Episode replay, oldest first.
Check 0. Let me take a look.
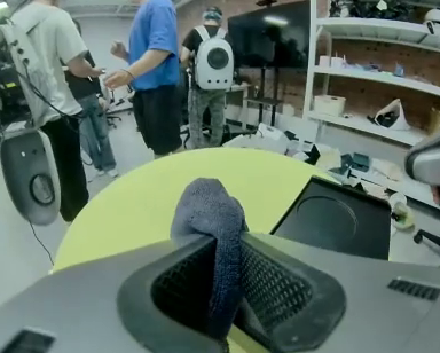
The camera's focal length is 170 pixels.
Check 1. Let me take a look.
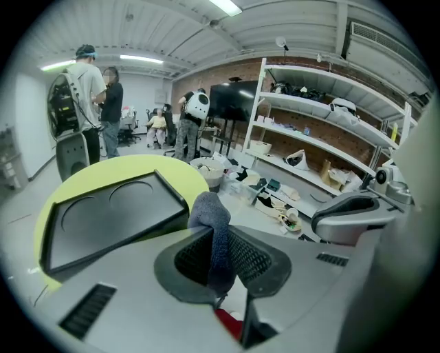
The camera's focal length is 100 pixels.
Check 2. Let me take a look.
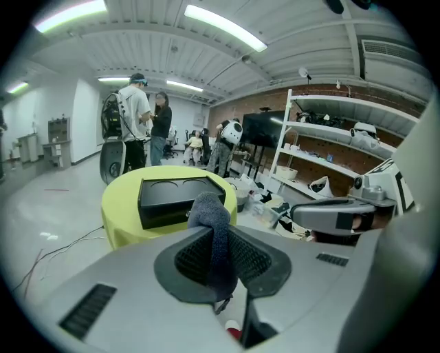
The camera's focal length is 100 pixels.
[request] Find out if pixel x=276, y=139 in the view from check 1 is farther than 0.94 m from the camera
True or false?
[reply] true
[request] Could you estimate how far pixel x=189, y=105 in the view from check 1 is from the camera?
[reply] Estimated at 1.438 m.
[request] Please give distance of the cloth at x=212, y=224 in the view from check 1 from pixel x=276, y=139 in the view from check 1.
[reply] Straight line: 2.217 m.
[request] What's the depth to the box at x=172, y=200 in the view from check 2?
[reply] That's 0.254 m.
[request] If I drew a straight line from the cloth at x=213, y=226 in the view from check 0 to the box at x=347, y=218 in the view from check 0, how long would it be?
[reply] Around 0.212 m, point to point.
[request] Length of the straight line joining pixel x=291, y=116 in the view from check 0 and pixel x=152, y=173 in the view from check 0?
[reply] About 2.399 m apart.
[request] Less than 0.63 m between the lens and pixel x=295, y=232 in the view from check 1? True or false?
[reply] false
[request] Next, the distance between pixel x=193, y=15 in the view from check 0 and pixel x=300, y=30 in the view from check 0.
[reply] Looks like 2.842 m.
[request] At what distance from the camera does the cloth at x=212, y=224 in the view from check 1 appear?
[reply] The camera is 0.096 m from the cloth at x=212, y=224 in the view from check 1.
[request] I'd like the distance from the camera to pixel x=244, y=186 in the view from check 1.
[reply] 1.300 m or so.
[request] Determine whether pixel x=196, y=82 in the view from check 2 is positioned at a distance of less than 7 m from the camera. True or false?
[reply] true
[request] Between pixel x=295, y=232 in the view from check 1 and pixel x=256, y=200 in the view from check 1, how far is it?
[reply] Estimated: 0.674 m.
